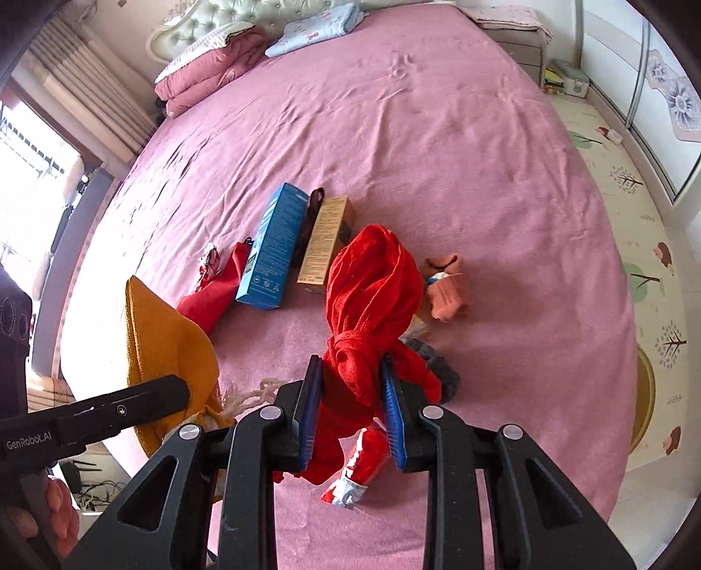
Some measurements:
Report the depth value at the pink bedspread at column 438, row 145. Estimated at 36.1 centimeters.
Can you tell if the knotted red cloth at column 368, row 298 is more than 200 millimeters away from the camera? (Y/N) N
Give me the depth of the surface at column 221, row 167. The depth is 56.2 centimeters.
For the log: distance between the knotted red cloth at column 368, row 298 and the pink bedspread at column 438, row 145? About 36.5 centimeters.
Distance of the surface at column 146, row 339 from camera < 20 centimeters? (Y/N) Y
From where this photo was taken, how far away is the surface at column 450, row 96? That's 39.7 centimeters.
